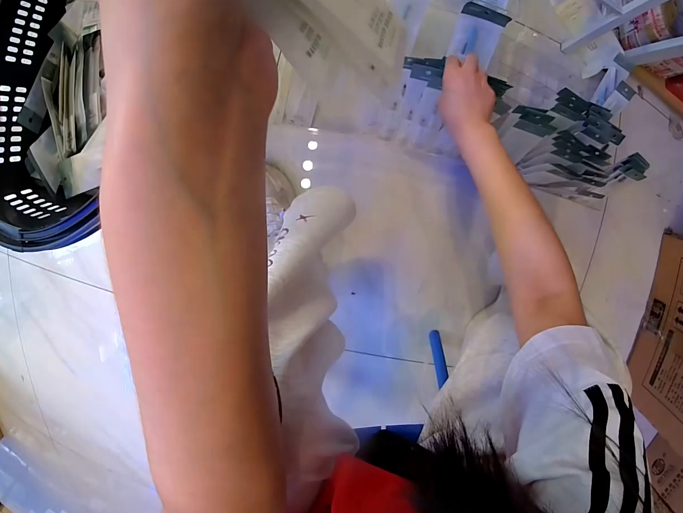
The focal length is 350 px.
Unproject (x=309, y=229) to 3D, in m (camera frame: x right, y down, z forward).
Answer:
(-0.031, -0.026, 0.339)

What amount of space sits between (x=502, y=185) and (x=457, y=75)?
151 mm

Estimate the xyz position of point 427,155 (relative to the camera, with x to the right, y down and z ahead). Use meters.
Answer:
(0.158, -0.186, 0.605)

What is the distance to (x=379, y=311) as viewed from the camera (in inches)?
27.50

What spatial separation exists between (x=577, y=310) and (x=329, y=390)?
0.58 metres

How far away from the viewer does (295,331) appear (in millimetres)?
256

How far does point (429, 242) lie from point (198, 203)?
61.5cm

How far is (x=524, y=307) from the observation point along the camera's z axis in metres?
0.29

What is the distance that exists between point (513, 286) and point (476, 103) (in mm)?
210

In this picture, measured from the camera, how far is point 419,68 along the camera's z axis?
43.6cm

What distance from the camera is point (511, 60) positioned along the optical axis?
54.2cm

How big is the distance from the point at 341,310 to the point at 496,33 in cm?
58.6

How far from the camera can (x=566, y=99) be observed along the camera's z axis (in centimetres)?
42.3

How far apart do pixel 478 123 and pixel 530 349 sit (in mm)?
249

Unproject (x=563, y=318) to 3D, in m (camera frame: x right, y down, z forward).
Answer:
(0.188, 0.052, 0.245)

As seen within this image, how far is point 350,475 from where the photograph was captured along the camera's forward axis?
0.763 ft

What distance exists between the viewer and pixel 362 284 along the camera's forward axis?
685 millimetres

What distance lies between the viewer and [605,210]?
0.63 metres
